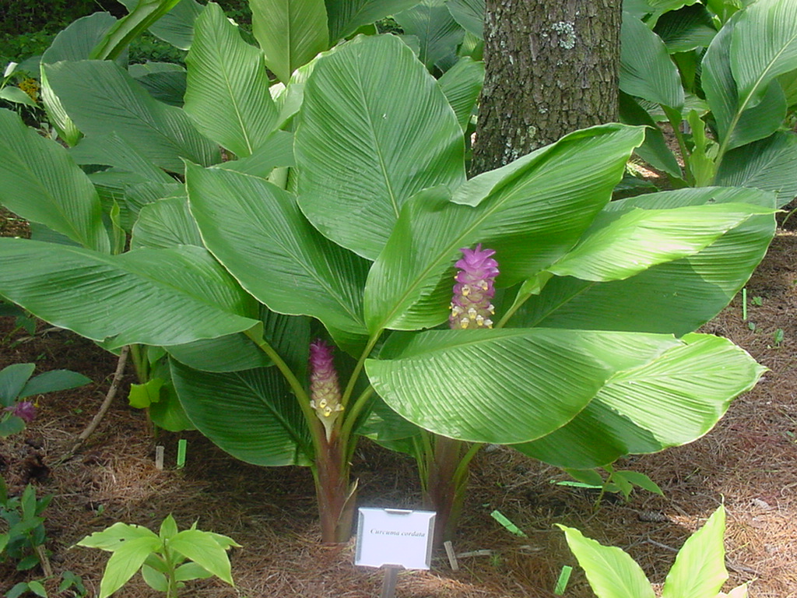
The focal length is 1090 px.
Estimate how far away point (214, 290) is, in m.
1.401
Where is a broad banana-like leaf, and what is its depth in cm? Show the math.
Location: (502, 378)
Edges: (375, 388), (674, 342)
Size in pixels = sqrt((674 - 375)^2 + (388 - 342)^2) = 303 px
True size: about 35.0 cm
Distance from the camera = focal length * true size / size in pixels = 1090 * 35.0 / 303 = 125.9 cm
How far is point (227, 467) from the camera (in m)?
1.732
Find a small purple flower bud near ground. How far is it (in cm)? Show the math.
Location: (324, 385)
Edges: (319, 339), (328, 441)
Size in pixels = sqrt((328 - 319)^2 + (441 - 339)^2) = 102 px
True size: about 13.7 cm
Distance from the camera = focal length * true size / size in pixels = 1090 * 13.7 / 102 = 146.4 cm
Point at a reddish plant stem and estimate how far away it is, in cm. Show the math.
Location: (334, 491)
Edges: (333, 432), (337, 543)
Size in pixels = sqrt((337 - 333)^2 + (543 - 432)^2) = 111 px
True size: about 15.7 cm
Distance from the camera = focal length * true size / size in pixels = 1090 * 15.7 / 111 = 154.2 cm
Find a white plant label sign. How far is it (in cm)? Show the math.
Location: (394, 538)
Edges: (357, 537), (431, 539)
Size in pixels = sqrt((431 - 357)^2 + (539 - 537)^2) = 74 px
True size: about 9.4 cm
Distance from the camera = focal length * true size / size in pixels = 1090 * 9.4 / 74 = 138.5 cm
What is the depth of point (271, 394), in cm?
159.1
